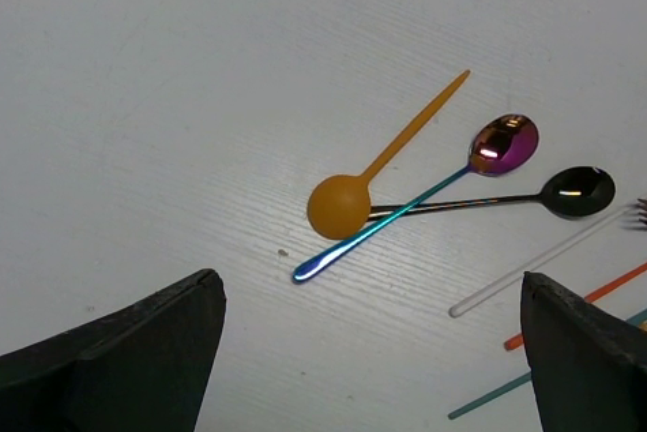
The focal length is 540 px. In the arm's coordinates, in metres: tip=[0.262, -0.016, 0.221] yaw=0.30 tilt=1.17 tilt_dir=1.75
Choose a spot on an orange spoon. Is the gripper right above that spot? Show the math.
Orange spoon: pixel (338, 202)
Where the gripper would land: (291, 333)
Gap right in the picture ≈ 0.026 m
Gap up in the picture ≈ 0.086 m
Picture right, in the arm's axes = (cos(yaw), sin(yaw)) = (cos(0.30), sin(0.30)) = (0.955, 0.296)
Picture up, in the arm's axes = (-sin(yaw), cos(yaw)) = (-0.296, 0.955)
Move = gap right × picture right + gap up × picture up = 0.026 × (0.955, 0.296) + 0.086 × (-0.296, 0.955) = (-0.001, 0.090) m
Goal = tip + move = (0.262, -0.016) + (-0.001, 0.090) = (0.261, 0.074) m
Distance to move = √((-0.001)² + 0.090²) = 0.090 m
Lined up (within 0.02 m)? 0.090 ≥ 0.02, so no
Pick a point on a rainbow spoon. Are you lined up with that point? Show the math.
Rainbow spoon: pixel (504, 145)
Where the gripper would land: (291, 333)
Gap right in the picture ≈ 0.143 m
Gap up in the picture ≈ 0.136 m
Picture right, in the arm's axes = (cos(yaw), sin(yaw)) = (cos(0.30), sin(0.30)) = (0.955, 0.296)
Picture up, in the arm's axes = (-sin(yaw), cos(yaw)) = (-0.296, 0.955)
Move = gap right × picture right + gap up × picture up = 0.143 × (0.955, 0.296) + 0.136 × (-0.296, 0.955) = (0.096, 0.172) m
Goal = tip + move = (0.262, -0.016) + (0.096, 0.172) = (0.358, 0.156) m
Distance to move = √(0.096² + 0.172²) = 0.197 m
Lined up (within 0.02 m)? 0.197 ≥ 0.02, so no
